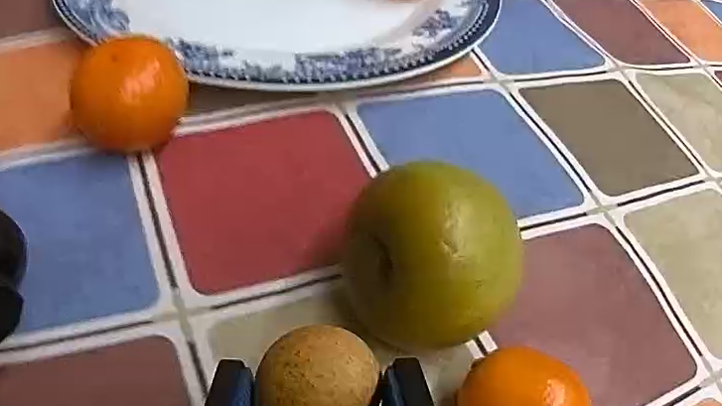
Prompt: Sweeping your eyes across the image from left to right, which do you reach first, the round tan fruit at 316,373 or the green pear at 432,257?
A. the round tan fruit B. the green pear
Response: A. the round tan fruit

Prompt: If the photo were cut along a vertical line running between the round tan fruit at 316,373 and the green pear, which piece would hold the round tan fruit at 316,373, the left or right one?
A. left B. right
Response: A. left

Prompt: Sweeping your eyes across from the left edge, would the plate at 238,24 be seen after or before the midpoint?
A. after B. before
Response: B. before

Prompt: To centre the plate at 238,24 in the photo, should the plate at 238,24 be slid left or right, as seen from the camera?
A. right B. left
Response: A. right

